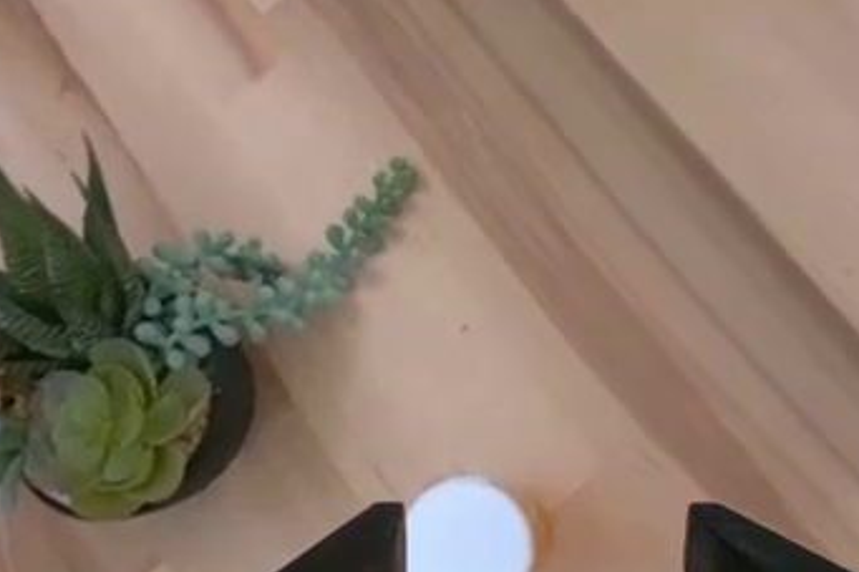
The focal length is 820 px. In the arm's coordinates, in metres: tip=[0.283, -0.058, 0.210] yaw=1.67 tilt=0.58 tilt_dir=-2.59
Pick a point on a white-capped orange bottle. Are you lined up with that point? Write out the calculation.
White-capped orange bottle: pixel (469, 548)
Spot straight below the gripper: (664, 528)
Offset right in the image ≈ -0.059 m
Offset up in the image ≈ -0.006 m
Image right, in the arm's axes = (cos(yaw), sin(yaw)) = (cos(1.67), sin(1.67)) = (-0.099, 0.995)
Image up, in the arm's axes = (-sin(yaw), cos(yaw)) = (-0.995, -0.099)
Move = offset right * image right + offset up * image up = -0.059 * (-0.099, 0.995) + (-0.006) * (-0.995, -0.099) = (0.012, -0.058) m
New position = tip + move = (0.283, -0.058) + (0.012, -0.058) = (0.295, -0.116) m
Length of the move = sqrt(0.012^2 + (-0.058)^2) = 0.059 m
Lined up (within 0.02 m)? 0.059 >= 0.02, so no
